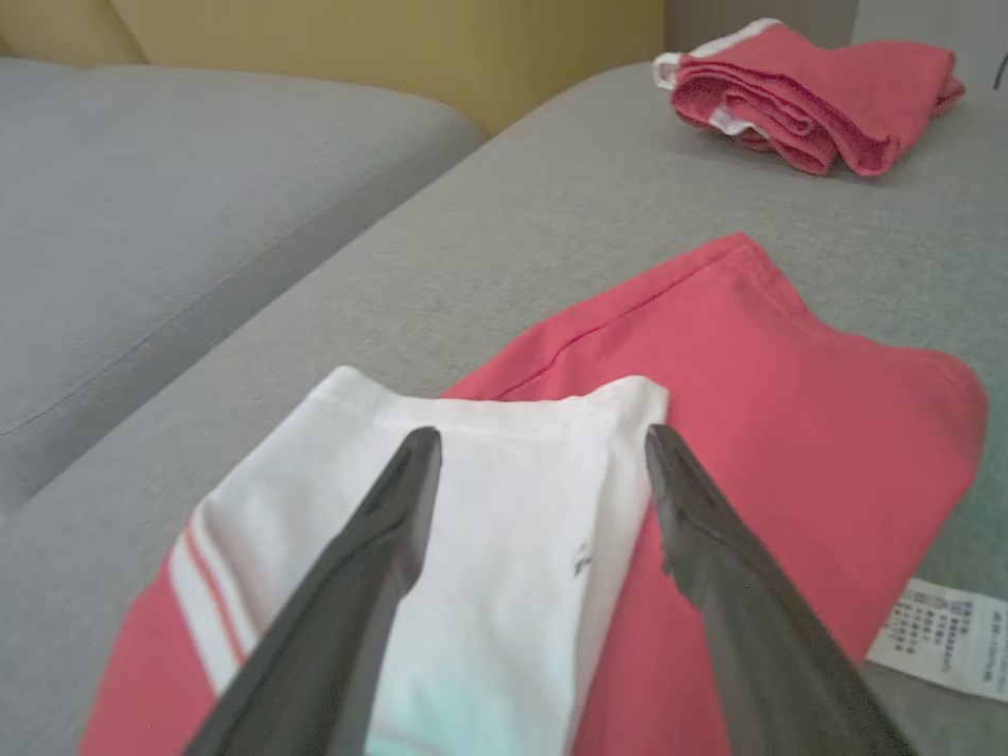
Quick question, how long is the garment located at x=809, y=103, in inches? 6.2 in.
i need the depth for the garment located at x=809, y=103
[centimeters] 26.3 cm.
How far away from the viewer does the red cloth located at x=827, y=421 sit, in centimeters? 14.8 cm.
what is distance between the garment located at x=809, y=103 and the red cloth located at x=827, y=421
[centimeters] 20.6 cm.
